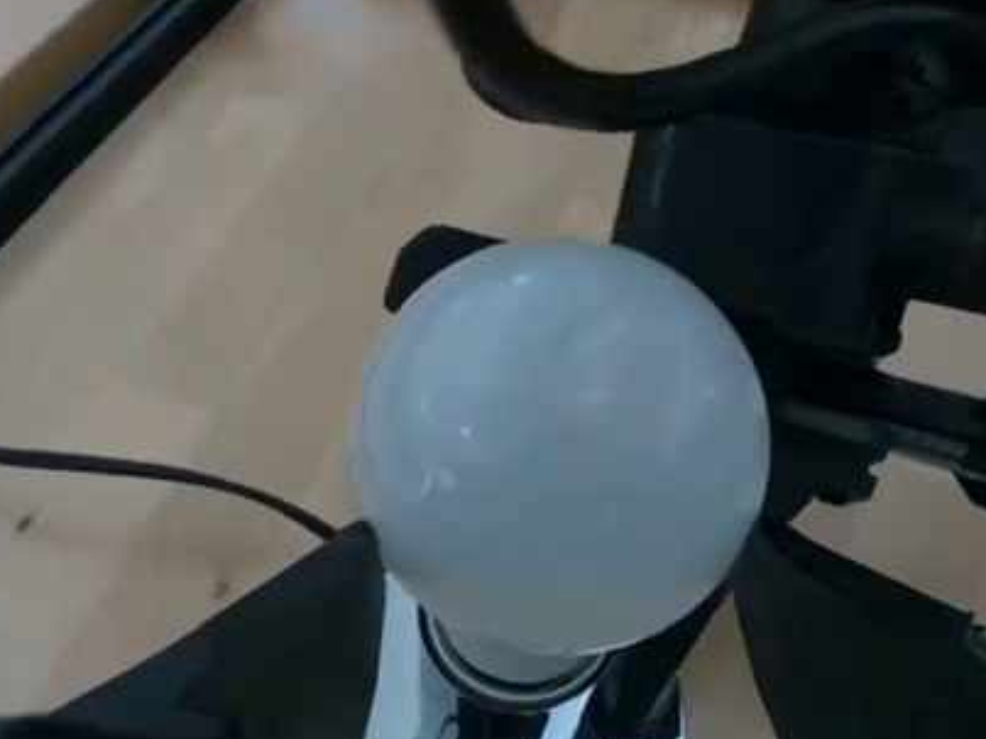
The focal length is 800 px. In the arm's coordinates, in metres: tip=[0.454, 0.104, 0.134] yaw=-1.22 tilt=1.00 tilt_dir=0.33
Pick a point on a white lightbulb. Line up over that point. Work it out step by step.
White lightbulb: at (566, 439)
Going straight down, the gripper lands at: (559, 559)
Gap right in the image ≈ -0.001 m
Gap up in the image ≈ 0.006 m
Image right, in the arm's axes = (cos(yaw), sin(yaw)) = (cos(-1.22), sin(-1.22)) = (0.344, -0.939)
Image up, in the arm's axes = (-sin(yaw), cos(yaw)) = (0.939, 0.344)
Move = gap right × image right + gap up × image up = -0.001 × (0.344, -0.939) + 0.006 × (0.939, 0.344) = (0.005, 0.003) m
New position = tip + move = (0.454, 0.104) + (0.005, 0.003) = (0.459, 0.107) m
Distance to move = √(0.005² + 0.003²) = 0.006 m
Already lined up (within 0.02 m)? 0.006 < 0.02, so yes
